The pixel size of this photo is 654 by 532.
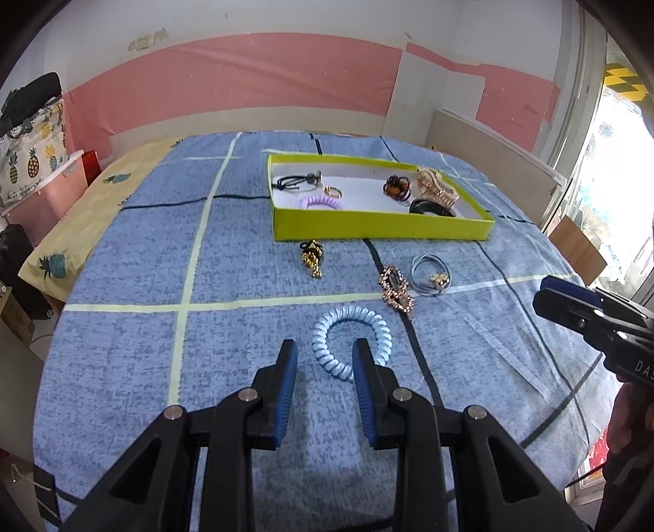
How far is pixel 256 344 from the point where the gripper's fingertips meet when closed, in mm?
49

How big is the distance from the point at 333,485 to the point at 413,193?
35.1 cm

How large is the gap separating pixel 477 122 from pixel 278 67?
3.545ft

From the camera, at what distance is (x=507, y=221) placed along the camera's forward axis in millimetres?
366

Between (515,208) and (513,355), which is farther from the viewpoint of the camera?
(515,208)

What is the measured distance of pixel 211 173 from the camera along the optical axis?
12.32 inches

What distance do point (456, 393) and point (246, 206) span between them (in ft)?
0.870

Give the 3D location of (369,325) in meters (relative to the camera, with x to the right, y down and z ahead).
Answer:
(0.033, 0.031, 0.175)

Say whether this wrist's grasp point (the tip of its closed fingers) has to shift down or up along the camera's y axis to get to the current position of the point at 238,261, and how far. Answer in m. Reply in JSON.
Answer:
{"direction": "up", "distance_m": 0.051}

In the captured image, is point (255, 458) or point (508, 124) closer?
point (255, 458)

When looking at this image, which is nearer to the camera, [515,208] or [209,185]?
[209,185]

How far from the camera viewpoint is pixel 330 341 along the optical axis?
0.163 m

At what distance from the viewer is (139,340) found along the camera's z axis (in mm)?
137

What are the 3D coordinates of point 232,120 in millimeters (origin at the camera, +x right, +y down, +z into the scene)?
(-512, -898, 1132)

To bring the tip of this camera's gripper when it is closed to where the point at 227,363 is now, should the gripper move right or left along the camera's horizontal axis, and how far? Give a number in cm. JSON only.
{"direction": "left", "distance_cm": 5.9}

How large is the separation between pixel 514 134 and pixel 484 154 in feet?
0.652

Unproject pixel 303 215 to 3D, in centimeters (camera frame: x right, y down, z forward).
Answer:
(-1.8, -5.6, 20.9)

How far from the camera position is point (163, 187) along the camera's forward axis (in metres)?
0.278

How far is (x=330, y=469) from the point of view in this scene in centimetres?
10.4

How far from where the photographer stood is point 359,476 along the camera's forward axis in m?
0.102

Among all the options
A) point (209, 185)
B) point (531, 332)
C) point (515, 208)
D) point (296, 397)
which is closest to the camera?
point (296, 397)

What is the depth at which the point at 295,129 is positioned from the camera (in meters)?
1.244

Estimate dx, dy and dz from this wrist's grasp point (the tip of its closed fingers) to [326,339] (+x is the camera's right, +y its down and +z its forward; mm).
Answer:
(2, 4, 32)

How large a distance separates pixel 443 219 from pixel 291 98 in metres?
1.303

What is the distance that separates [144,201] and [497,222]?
53.1 cm

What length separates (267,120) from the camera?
1.177 metres

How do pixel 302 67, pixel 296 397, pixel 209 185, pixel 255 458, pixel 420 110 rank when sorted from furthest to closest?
pixel 420 110 > pixel 302 67 > pixel 209 185 > pixel 296 397 > pixel 255 458
